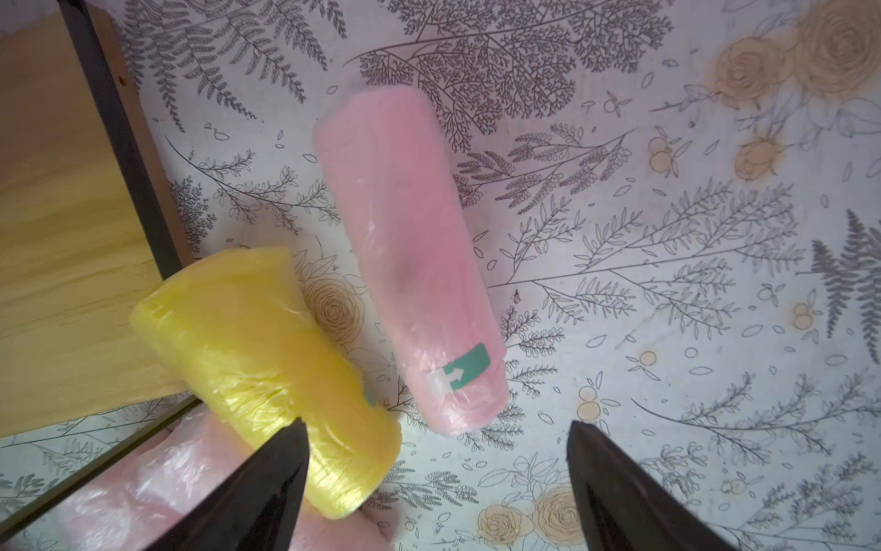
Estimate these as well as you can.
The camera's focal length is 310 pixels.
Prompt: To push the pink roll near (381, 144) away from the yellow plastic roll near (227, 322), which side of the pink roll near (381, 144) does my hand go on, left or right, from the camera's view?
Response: left

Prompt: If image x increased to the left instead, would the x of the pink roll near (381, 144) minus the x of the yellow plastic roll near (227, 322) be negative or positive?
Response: negative

